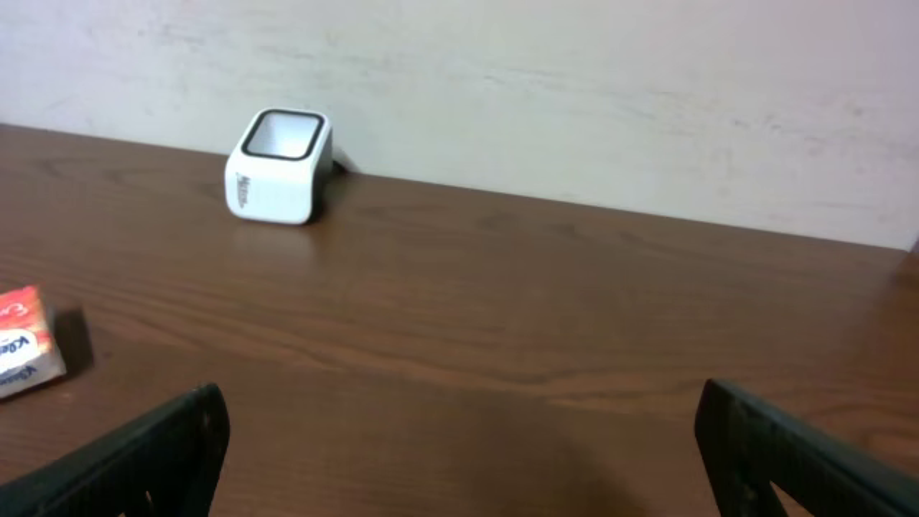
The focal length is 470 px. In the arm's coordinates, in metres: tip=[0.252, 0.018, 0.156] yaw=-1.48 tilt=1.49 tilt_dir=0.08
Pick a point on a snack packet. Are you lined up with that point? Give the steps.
Snack packet: pixel (30, 354)
Spot straight below the gripper: below the image
Offset right in the image ~ -0.236 m
Offset up in the image ~ 0.139 m
Image right, in the arm's axes = (cos(yaw), sin(yaw)) = (cos(-1.48), sin(-1.48)) = (0.091, -0.996)
Image up, in the arm's axes = (-sin(yaw), cos(yaw)) = (0.996, 0.091)
Move = offset right * image right + offset up * image up = -0.236 * (0.091, -0.996) + 0.139 * (0.996, 0.091) = (0.117, 0.248) m
Goal = tip + move = (0.252, 0.018) + (0.117, 0.248) = (0.369, 0.266) m
Distance to move = sqrt(0.117**2 + 0.248**2) = 0.274 m
Lined up (within 0.02 m)? 0.274 >= 0.02, so no
